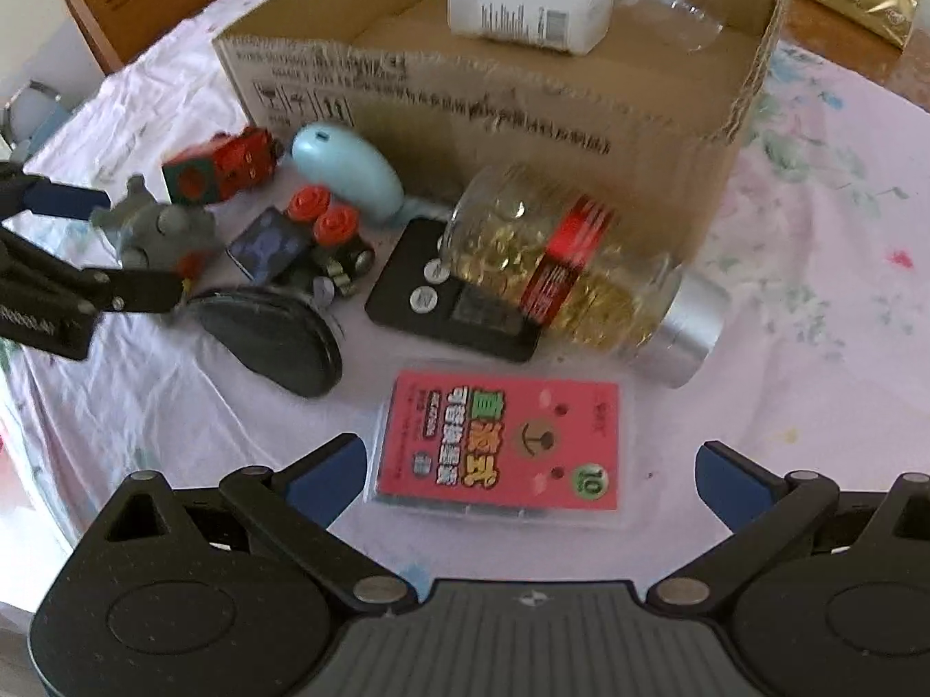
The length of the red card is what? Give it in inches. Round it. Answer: 3
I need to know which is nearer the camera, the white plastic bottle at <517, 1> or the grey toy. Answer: grey toy
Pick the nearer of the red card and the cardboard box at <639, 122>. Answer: cardboard box
